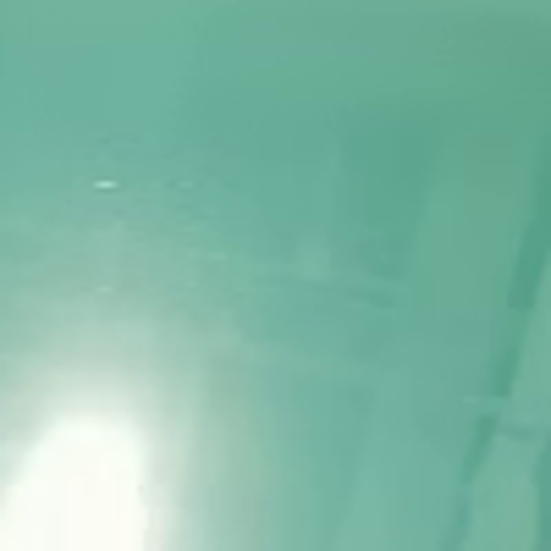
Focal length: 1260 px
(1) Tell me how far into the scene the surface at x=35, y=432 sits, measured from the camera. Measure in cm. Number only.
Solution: 40.1
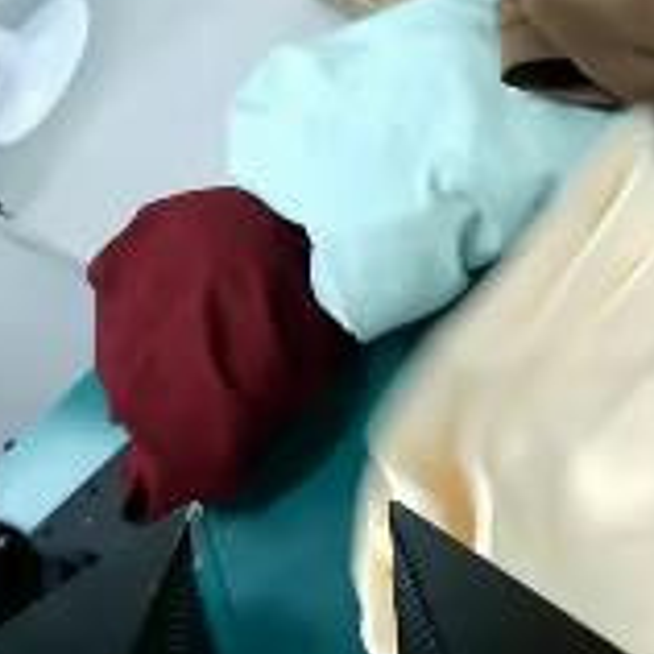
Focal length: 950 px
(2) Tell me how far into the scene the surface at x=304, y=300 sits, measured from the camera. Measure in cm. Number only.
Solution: 47.1
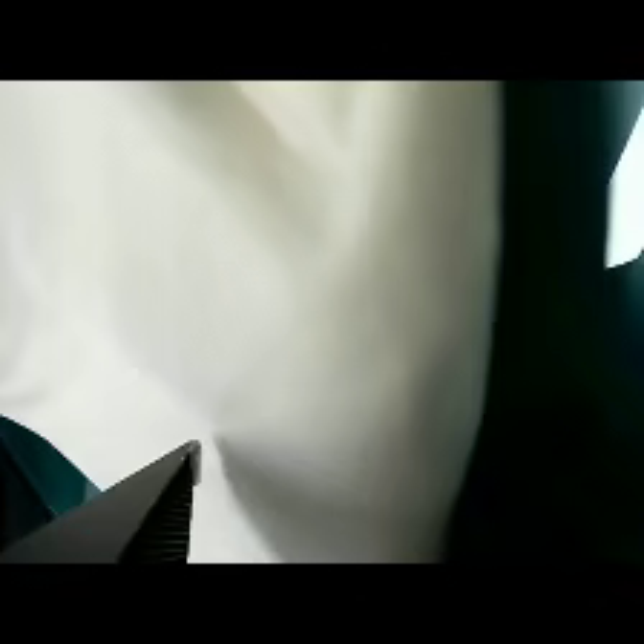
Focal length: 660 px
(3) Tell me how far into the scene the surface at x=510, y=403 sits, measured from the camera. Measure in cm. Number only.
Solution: 10.7
